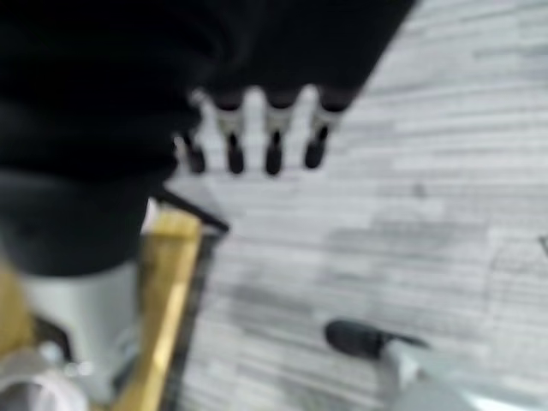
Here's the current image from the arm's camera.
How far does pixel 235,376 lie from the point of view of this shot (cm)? 61.5cm
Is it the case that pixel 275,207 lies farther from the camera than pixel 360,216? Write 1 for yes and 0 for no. 1
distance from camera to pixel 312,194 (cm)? 67.5cm
